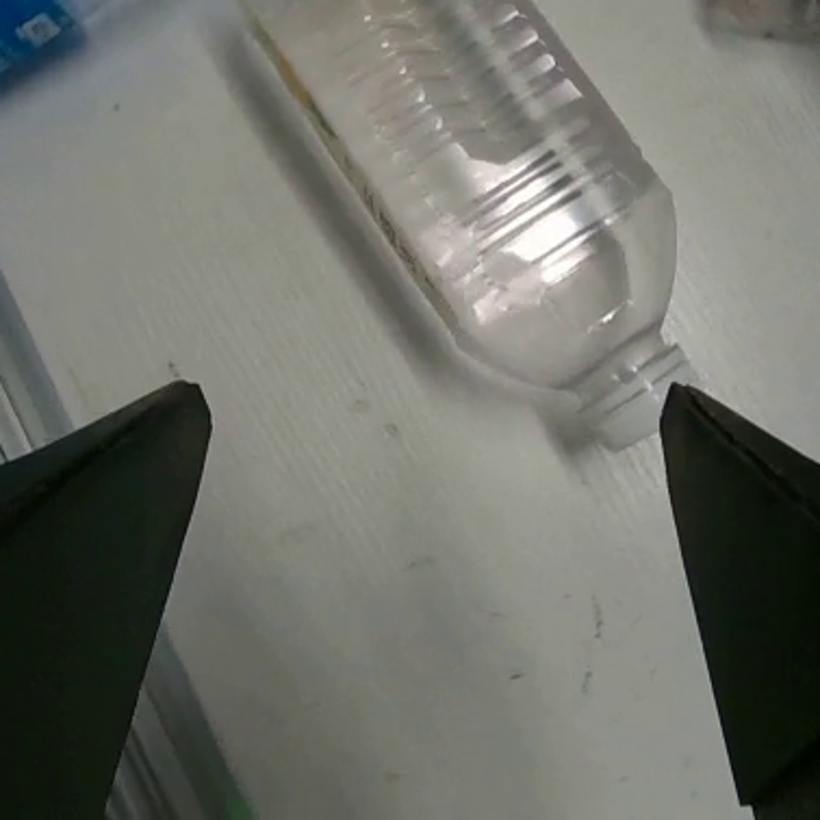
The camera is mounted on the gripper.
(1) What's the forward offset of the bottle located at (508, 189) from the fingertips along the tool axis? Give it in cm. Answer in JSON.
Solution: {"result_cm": 11.3}
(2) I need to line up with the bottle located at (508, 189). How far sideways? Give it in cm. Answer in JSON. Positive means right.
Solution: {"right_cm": 1.8}
